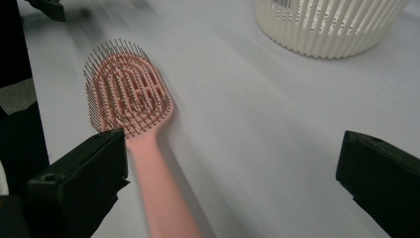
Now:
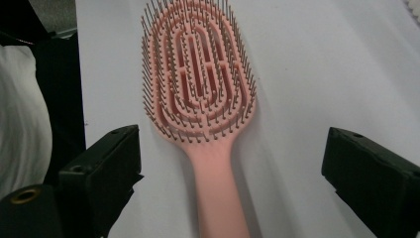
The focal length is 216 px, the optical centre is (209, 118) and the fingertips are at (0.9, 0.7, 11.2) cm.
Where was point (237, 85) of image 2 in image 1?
[158, 98]
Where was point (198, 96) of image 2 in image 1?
[131, 111]
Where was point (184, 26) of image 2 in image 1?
[116, 71]
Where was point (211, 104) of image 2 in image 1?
[140, 113]
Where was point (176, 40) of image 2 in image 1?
[112, 81]
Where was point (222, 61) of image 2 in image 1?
[146, 87]
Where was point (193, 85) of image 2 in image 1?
[127, 106]
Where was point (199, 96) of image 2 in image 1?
[132, 111]
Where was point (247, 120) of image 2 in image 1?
[166, 116]
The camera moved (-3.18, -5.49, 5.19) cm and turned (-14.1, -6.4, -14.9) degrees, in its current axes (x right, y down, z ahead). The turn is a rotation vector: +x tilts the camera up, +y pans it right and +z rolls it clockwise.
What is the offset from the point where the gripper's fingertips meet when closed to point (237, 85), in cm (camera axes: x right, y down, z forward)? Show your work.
In image 1: (158, 98)
Lens distortion: small
Without the rotation = (158, 98) rotated by (14.1, 6.4, 14.9) degrees = (195, 33)
Disparity in y = 33 - 85 = -52 px
Pixels from centre = 33 - 118 = -85 px
Depth = (focal length * move down - pixels from centre * move ahead) / disparity = (216 * (-5.49) - (-85) * 5.19) / (-52) = (-1185.84 - (-441.15)) / (-52) = -744.69 / (-52) = 14.3 cm
Right of the camera = (x - centre x) * depth / focal length = (237 - 209) * 14.3 / 216 = 1.9 cm
Down from the camera = (y - centre y) * depth / focal length = (85 - 118) * 14.3 / 216 = -2.2 cm
Offset = (right, down, depth) - fingertips = (1.9, -2.2, 14.3) - (0.9, 0.7, 11.2) = (1.0, -2.9, 3.1) cm
Would the fingertips close on that exact spot? no
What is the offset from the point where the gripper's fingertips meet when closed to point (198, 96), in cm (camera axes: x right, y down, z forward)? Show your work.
In image 1: (131, 111)
Lens distortion: small
Without the rotation = (131, 111) rotated by (14.1, 6.4, 14.9) degrees = (165, 40)
Disparity in y = 40 - 96 = -56 px
Pixels from centre = 40 - 118 = -78 px
Depth = (focal length * move down - pixels from centre * move ahead) / disparity = (216 * (-5.49) - (-78) * 5.19) / (-56) = (-1185.84 - (-404.82)) / (-56) = -781.02 / (-56) = 13.9 cm
Right of the camera = (x - centre x) * depth / focal length = (198 - 209) * 13.9 / 216 = -0.7 cm
Down from the camera = (y - centre y) * depth / focal length = (96 - 118) * 13.9 / 216 = -1.4 cm
Offset = (right, down, depth) - fingertips = (-0.7, -1.4, 13.9) - (0.9, 0.7, 11.2) = (-1.6, -2.1, 2.7) cm
Would the fingertips close on that exact spot? no
